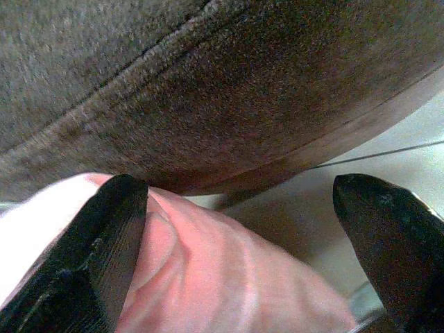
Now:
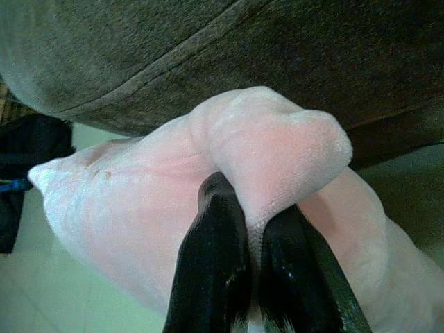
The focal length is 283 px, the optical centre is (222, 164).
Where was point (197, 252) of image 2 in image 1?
on the gripper
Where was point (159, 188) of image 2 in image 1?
out of view
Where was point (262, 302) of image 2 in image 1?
on the gripper
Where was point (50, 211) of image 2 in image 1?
out of view
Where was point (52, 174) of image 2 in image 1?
out of view
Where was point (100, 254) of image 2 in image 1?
out of view
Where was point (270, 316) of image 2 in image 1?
on the gripper
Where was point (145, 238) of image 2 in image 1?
out of view
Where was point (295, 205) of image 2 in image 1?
on the gripper
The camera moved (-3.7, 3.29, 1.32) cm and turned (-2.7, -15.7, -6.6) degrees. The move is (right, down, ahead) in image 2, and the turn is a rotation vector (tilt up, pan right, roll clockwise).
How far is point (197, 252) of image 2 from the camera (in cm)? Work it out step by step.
Same point in image 1: it moves with the camera, so can't triangulate
Depth ≈ 6.0 cm
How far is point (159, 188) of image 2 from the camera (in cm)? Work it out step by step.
Same point in image 1: out of view, so can't triangulate
Depth ≈ 12.7 cm
